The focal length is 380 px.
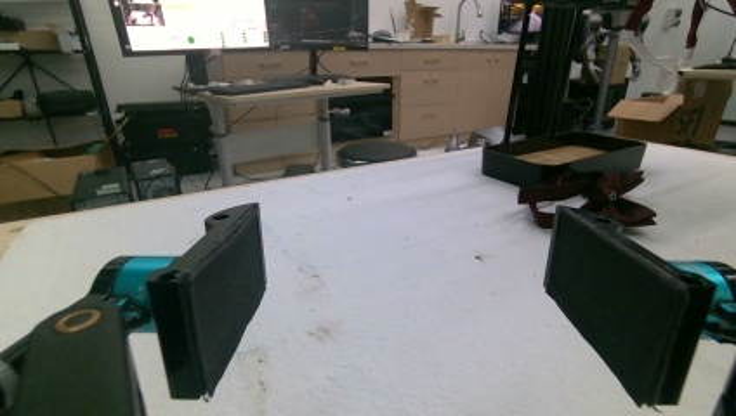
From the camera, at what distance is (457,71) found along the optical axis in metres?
2.999

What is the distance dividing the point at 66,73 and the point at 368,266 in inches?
120.24

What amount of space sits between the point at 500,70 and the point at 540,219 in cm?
325.2

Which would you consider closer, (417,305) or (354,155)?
(417,305)

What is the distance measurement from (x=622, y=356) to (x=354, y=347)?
0.136m

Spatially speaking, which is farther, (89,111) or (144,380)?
(89,111)

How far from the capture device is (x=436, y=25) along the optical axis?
311.1 centimetres

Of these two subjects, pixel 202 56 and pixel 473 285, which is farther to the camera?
pixel 202 56

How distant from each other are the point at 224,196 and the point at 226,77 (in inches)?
87.36

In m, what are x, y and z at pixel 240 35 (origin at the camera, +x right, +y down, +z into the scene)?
(-0.553, -0.748, 1.620)

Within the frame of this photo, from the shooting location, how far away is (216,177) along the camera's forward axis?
2.478 meters

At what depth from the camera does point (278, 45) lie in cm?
179.7

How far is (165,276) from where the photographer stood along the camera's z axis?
6.4 cm

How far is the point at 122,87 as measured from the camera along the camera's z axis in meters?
2.520

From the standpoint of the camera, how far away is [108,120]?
7.482 feet

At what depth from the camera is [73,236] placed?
0.311m

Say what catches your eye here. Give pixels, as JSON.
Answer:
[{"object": "wooden floor", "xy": [565, 156]}, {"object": "dark brown bow tie", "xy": [591, 196]}]

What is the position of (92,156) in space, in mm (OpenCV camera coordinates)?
(-1466, -274, 1988)
